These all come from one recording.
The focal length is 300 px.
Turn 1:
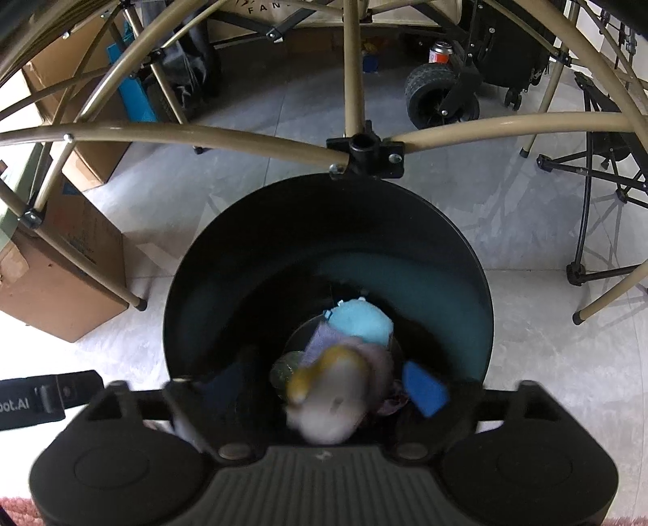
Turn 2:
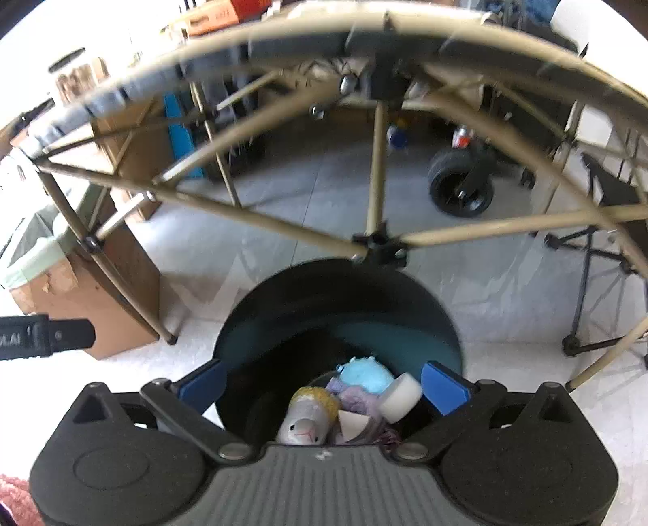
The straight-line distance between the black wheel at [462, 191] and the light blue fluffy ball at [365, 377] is 19.6 inches.
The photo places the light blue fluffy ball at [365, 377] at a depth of 17.2 inches.
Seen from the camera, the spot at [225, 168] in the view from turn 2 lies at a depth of 27.8 inches.
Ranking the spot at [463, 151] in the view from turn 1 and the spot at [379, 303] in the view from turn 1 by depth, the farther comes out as the spot at [463, 151] in the view from turn 1.
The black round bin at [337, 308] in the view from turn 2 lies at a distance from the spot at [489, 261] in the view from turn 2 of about 18.2 inches.
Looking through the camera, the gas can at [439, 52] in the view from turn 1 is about 21.2 inches away.
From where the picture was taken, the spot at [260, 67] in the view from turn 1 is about 33.7 inches away.
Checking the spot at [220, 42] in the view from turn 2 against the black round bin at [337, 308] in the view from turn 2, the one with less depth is the spot at [220, 42] in the view from turn 2.
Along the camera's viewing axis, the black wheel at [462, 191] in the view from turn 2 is 25.1 inches out.
